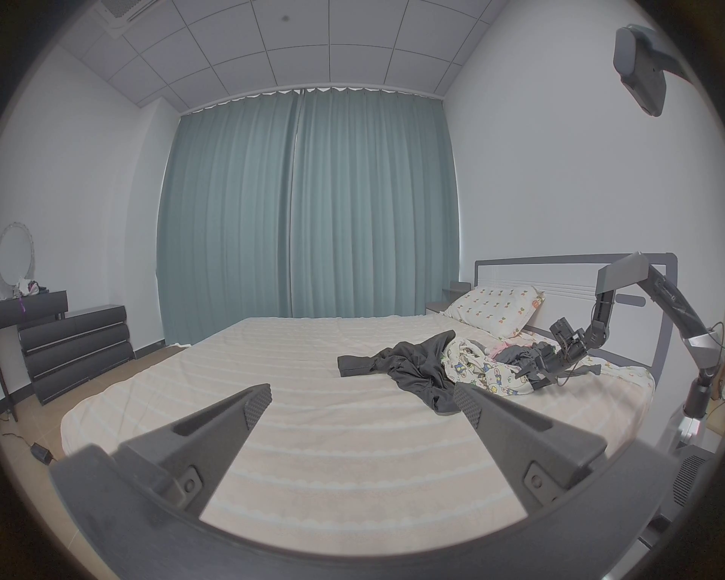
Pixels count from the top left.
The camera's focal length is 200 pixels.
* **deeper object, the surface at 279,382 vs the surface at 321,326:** The surface at 321,326
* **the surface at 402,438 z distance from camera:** 1.2 ft
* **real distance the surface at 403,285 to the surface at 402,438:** 5.2 ft
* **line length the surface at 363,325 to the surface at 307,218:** 3.6 ft
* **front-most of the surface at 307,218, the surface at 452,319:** The surface at 452,319
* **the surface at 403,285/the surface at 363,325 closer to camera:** The surface at 363,325
